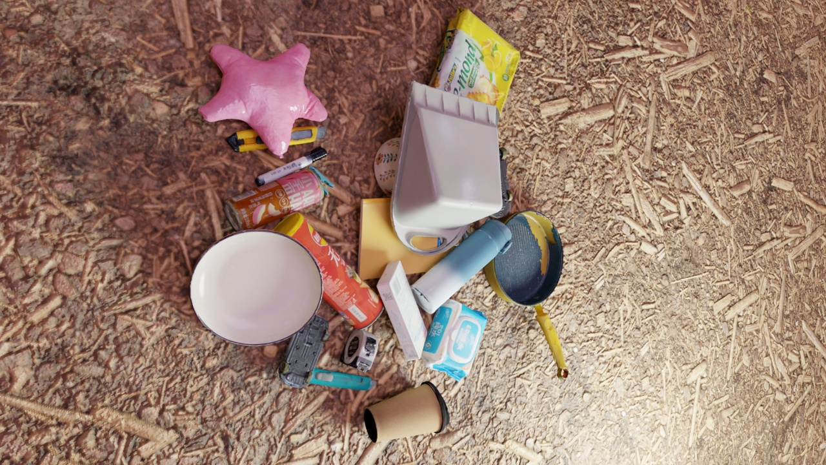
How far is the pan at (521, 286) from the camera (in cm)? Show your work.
Opposite edges: (551, 221), (558, 376)
Real size across the line of sight ≈ 32.0 cm
Size in pixels = √((558 − 551)² + (376 − 221)²) = 155 px
Focal length ≈ 590 px
Depth = focal length × real size ÷ size in pixels = 590 × 32.0 ÷ 155 = 121.8 cm
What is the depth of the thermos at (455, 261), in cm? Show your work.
Opposite edges: (417, 304), (507, 226)
Real size across the line of sight ≈ 22.1 cm
Size in pixels = √((507 − 417)² + (304 − 226)²) = 119 px
Depth = focal length × real size ÷ size in pixels = 590 × 22.1 ÷ 119 = 109.6 cm
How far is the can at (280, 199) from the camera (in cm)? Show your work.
Opposite edges: (227, 219), (320, 182)
Real size across the line of sight ≈ 15.6 cm
Size in pixels = √((320 − 227)² + (219 − 182)²) = 100 px
Depth = focal length × real size ÷ size in pixels = 590 × 15.6 ÷ 100 = 92.0 cm
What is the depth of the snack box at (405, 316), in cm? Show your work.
Opposite edges: (386, 265), (421, 355)
Real size across the line of sight ≈ 16.9 cm
Size in pixels = √((421 − 386)² + (355 − 265)²) = 97 px
Depth = focal length × real size ÷ size in pixels = 590 × 16.9 ÷ 97 = 102.8 cm
